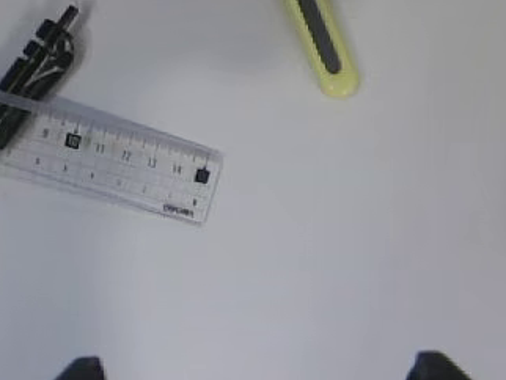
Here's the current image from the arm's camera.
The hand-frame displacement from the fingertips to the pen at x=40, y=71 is 7.3 centimeters to the left, 0.6 centimeters up and 17.7 centimeters forward.
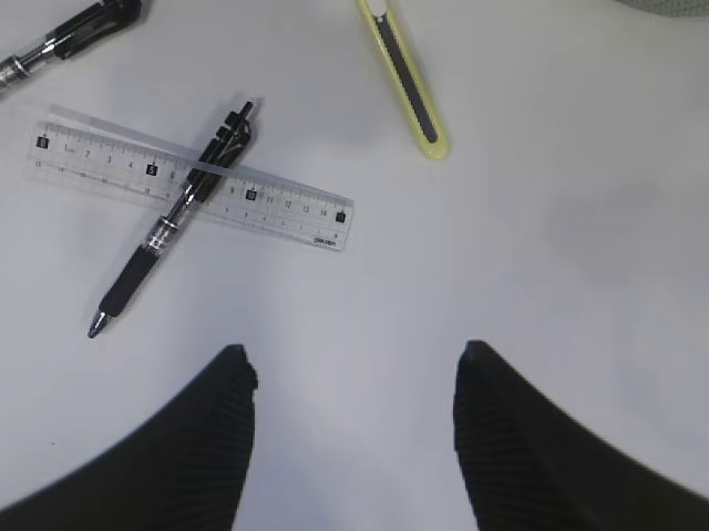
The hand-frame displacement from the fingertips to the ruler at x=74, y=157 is 13.1 centimeters to the left, 0.2 centimeters up and 16.4 centimeters forward.
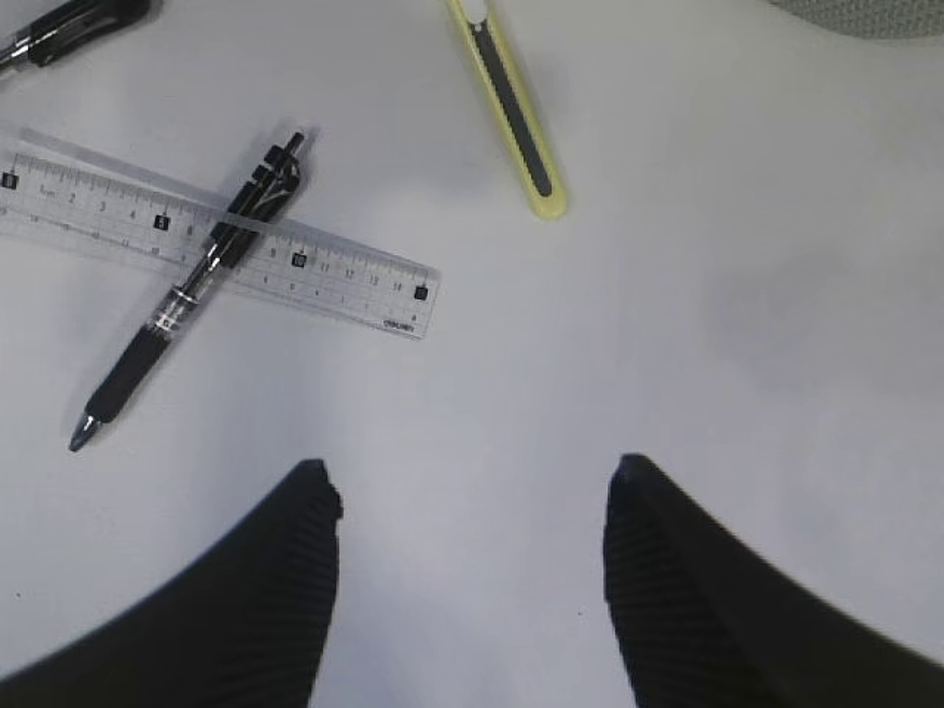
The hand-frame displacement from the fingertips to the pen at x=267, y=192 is 7.3 centimeters to the left, 0.6 centimeters up and 17.4 centimeters forward.
